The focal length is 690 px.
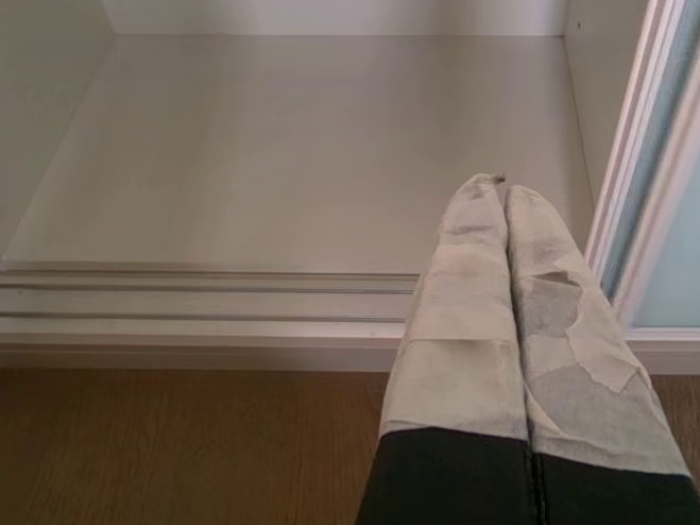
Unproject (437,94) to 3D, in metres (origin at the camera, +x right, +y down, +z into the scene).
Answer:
(0.135, -0.256, 1.019)

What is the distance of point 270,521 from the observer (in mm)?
758

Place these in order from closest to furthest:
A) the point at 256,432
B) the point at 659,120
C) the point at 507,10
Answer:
the point at 659,120, the point at 256,432, the point at 507,10

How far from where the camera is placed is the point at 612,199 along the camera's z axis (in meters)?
0.599

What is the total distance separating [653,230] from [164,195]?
63.6 cm

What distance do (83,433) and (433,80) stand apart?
681 mm

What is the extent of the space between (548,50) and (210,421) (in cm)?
75.0

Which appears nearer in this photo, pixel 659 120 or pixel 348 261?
pixel 659 120

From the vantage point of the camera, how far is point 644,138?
21.28 inches

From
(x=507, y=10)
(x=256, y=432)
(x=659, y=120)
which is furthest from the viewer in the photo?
(x=507, y=10)

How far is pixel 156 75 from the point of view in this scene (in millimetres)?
1099

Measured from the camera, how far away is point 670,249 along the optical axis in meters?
0.632

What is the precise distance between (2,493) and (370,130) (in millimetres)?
635

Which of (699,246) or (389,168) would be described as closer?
(699,246)

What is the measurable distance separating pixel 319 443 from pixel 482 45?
67.5cm

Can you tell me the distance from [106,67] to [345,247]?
533 mm

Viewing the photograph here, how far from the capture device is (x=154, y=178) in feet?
3.180

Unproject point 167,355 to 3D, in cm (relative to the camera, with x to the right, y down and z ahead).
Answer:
(-21.7, 11.2, 86.1)

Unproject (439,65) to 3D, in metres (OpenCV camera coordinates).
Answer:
(0.144, -0.312, 1.059)

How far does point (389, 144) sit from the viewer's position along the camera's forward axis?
0.968 meters

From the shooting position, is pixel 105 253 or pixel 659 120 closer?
pixel 659 120

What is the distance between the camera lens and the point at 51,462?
82.5 cm

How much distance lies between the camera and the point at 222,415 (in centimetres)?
83.7
